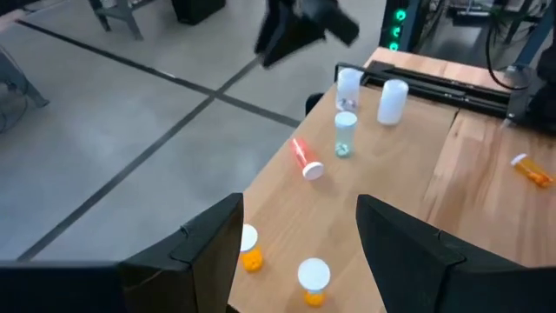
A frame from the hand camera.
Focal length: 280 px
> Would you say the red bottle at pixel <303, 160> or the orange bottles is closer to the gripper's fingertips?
orange bottles
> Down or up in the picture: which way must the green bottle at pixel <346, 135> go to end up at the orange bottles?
down
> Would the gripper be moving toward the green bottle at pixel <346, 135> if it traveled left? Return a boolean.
False
